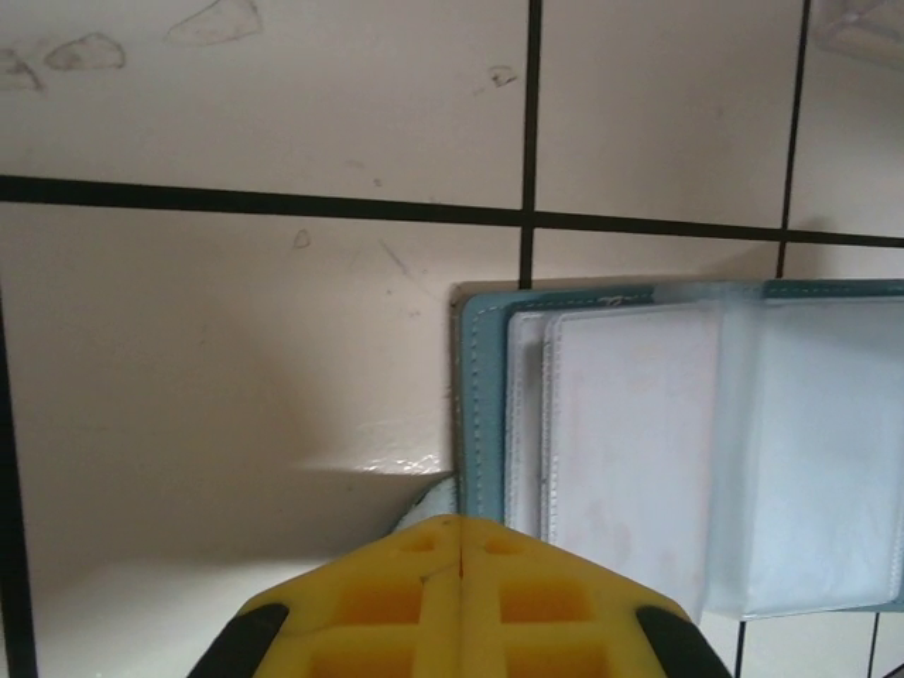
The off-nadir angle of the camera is 30 degrees.
